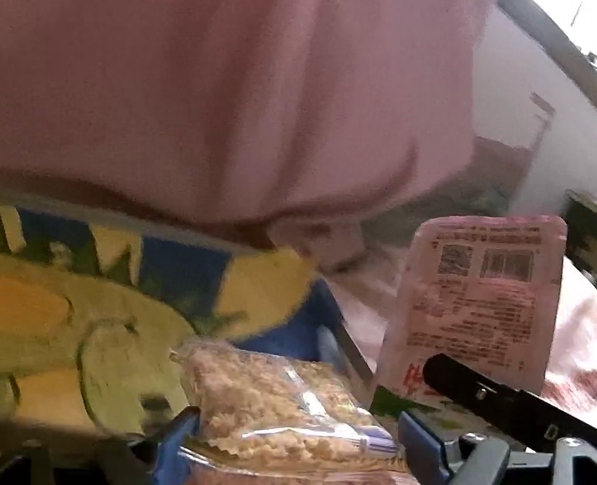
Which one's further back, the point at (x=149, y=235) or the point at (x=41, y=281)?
point at (x=149, y=235)

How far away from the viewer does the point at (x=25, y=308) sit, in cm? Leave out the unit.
28.2

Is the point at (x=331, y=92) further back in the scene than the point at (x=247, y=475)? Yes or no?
Yes.

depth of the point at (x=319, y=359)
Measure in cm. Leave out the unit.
37.0

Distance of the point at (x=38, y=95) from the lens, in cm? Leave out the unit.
44.9

